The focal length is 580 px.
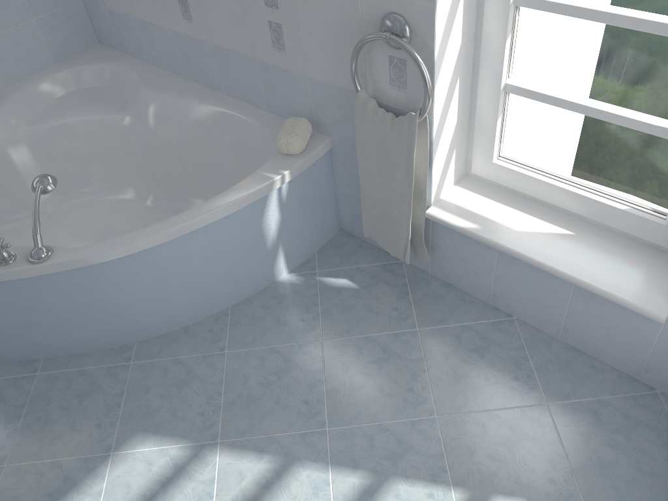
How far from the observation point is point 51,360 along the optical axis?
2054 mm

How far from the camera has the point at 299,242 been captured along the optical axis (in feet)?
7.21

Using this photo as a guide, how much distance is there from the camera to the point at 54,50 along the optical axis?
108 inches

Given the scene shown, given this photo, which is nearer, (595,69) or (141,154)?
(595,69)

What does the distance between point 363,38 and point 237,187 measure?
0.63 metres

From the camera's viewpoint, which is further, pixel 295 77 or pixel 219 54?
pixel 219 54

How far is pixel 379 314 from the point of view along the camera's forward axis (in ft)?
6.73

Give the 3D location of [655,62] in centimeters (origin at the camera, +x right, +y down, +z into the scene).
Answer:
(78, -45, 139)

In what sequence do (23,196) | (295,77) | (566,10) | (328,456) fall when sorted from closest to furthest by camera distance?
(566,10), (328,456), (295,77), (23,196)

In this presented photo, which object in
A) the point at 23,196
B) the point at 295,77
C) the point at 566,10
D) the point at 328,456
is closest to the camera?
the point at 566,10

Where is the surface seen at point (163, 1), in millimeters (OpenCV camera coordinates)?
(-675, -985, 2289)

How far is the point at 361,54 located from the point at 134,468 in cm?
142

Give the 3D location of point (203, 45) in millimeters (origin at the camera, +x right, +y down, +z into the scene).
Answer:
(-513, -809, 2280)

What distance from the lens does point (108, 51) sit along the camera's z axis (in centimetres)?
281

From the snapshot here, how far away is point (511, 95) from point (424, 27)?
37 cm

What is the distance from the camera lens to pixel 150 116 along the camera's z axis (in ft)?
8.07

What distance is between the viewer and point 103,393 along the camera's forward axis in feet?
6.34

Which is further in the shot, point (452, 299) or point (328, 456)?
point (452, 299)

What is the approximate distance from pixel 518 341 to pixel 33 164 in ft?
7.10

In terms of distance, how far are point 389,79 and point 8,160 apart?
1764 mm

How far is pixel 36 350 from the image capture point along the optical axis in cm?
203

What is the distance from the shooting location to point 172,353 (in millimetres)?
2021

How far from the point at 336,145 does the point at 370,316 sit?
0.62m
